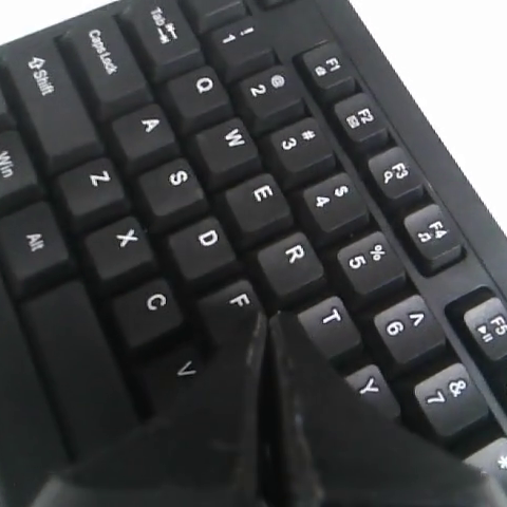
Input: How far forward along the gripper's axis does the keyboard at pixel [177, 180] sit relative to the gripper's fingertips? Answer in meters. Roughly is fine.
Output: About 0.04 m.
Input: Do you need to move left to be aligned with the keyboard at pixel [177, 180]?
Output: yes
